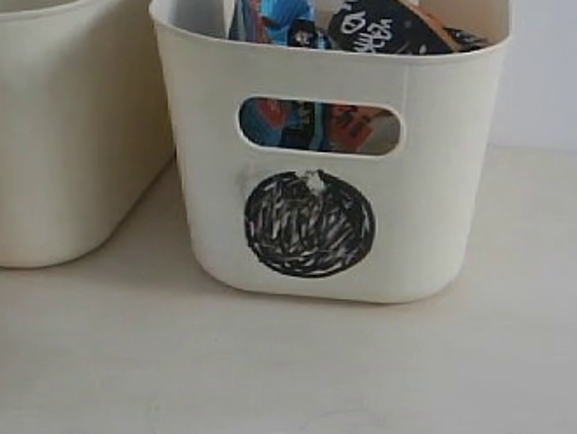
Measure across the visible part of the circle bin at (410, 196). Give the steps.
Physical size ≈ 15.6 cm
Edge pixels: (173, 123), (490, 123)
Size in the image = 490 - 173 = 317 px
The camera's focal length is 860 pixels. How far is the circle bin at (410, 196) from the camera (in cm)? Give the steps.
Depth = focal length · physical size / size in the image = 860 · 15.6 / 317 = 42.3 cm
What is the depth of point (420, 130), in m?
0.405
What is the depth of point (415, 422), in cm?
40.1
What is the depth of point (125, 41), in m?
0.472
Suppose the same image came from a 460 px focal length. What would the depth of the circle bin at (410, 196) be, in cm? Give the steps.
Depth = focal length · physical size / size in the image = 460 · 15.6 / 317 = 22.6 cm
